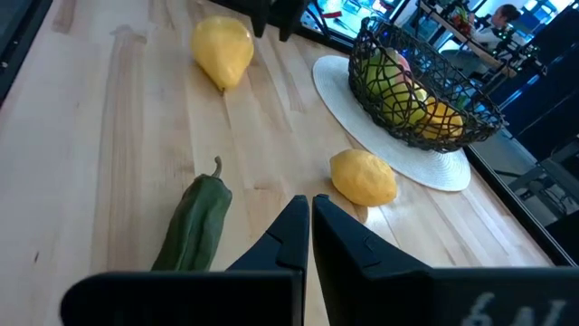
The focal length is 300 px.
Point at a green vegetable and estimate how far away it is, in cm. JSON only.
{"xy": [195, 225], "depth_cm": 19.0}
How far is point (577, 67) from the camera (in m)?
3.144
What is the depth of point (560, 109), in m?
3.290
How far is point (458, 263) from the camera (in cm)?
34.9
